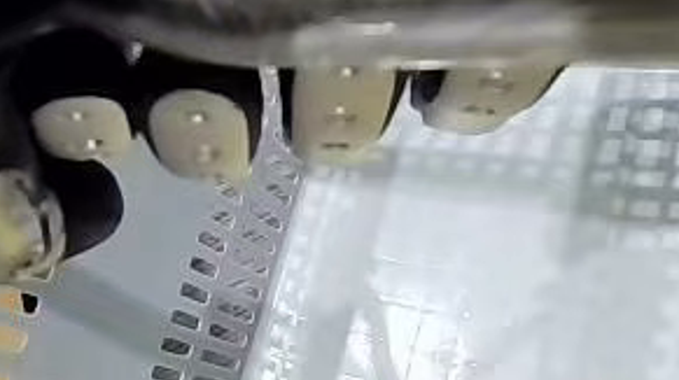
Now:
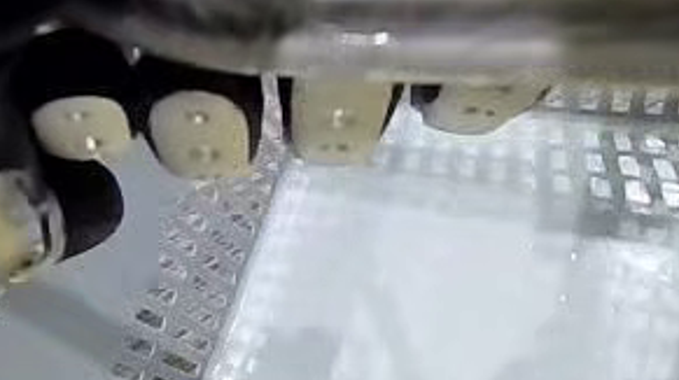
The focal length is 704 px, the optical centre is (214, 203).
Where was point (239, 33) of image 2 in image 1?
on the gripper
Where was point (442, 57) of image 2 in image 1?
on the gripper
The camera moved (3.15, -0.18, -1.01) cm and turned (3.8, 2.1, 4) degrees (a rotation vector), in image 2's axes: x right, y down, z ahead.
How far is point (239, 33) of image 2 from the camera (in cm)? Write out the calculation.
Same point in image 1: it moves with the camera, so can't triangulate
Depth by eye ≈ 6.4 cm
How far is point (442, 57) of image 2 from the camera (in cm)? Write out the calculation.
Same point in image 1: it moves with the camera, so can't triangulate
Depth by eye ≈ 5.8 cm
